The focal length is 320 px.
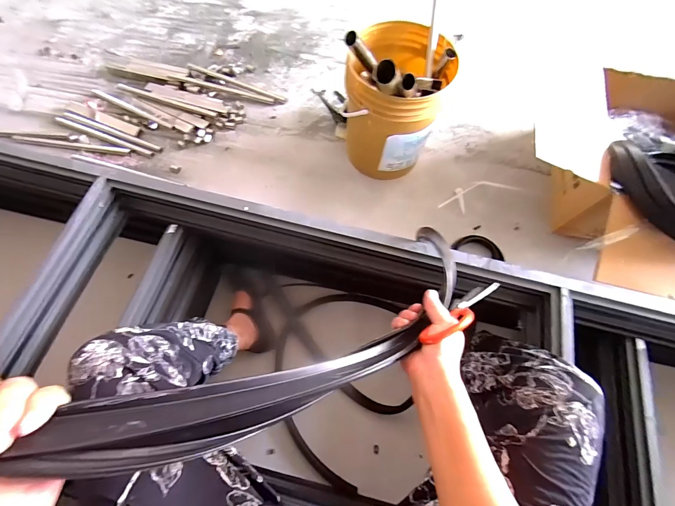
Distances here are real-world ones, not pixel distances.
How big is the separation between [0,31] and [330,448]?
2134mm

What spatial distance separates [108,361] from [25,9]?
1930mm

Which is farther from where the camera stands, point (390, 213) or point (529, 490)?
point (390, 213)

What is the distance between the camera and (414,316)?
433mm

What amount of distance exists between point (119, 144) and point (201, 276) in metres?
0.710

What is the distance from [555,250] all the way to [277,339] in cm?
94.0

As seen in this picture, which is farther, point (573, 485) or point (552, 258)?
point (552, 258)

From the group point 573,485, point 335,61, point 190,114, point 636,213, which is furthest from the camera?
point 335,61

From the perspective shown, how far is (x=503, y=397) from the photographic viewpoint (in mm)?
456

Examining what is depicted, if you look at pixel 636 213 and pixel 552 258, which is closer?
pixel 636 213

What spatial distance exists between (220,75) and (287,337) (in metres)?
1.105

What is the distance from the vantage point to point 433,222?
40.43 inches

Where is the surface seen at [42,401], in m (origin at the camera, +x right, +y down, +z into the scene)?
(-0.195, 0.098, 0.213)

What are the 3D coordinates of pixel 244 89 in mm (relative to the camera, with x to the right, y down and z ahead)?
(-376, -657, 1301)

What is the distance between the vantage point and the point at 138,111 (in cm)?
122.8

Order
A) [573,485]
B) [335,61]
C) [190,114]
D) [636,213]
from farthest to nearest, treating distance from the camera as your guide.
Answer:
[335,61]
[190,114]
[636,213]
[573,485]

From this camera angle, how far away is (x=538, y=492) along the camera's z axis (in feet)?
1.174

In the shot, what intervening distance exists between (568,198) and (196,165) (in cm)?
127.5

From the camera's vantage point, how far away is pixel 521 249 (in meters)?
1.113

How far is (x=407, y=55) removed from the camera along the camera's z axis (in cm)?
100.2

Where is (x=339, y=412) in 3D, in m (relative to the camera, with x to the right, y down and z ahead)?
(0.006, 0.430, 0.873)

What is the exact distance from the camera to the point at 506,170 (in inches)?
46.86

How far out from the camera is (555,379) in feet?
1.396
